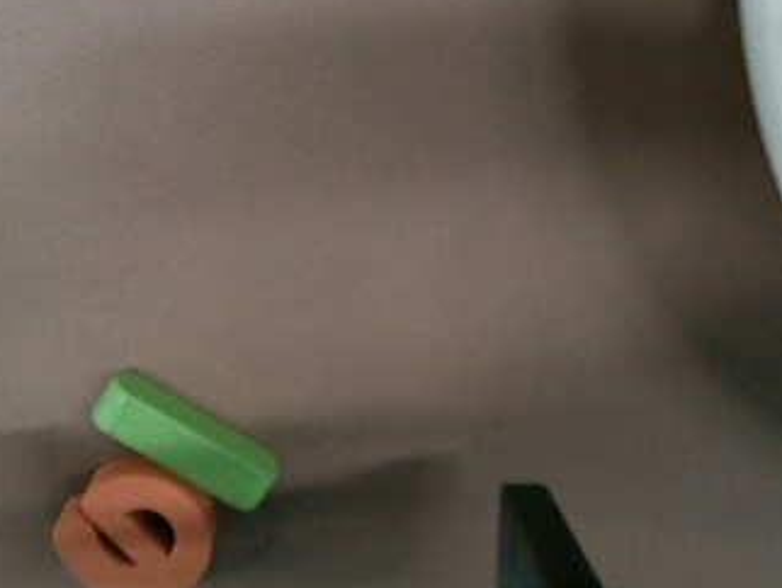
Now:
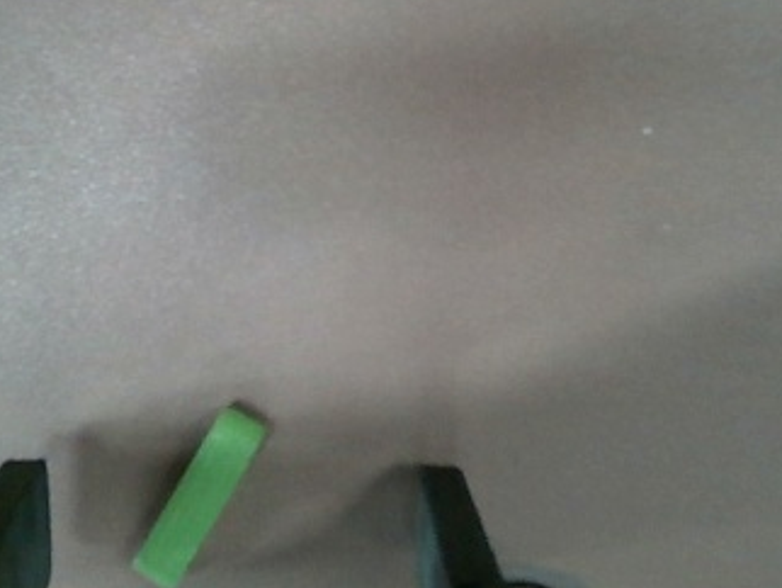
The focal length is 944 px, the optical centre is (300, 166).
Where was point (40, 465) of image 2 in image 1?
on the gripper
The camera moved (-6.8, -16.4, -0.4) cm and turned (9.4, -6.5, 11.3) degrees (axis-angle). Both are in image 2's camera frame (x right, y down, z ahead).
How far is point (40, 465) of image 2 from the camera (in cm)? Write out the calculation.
Same point in image 1: it moves with the camera, so can't triangulate
Depth by eye: about 15.3 cm
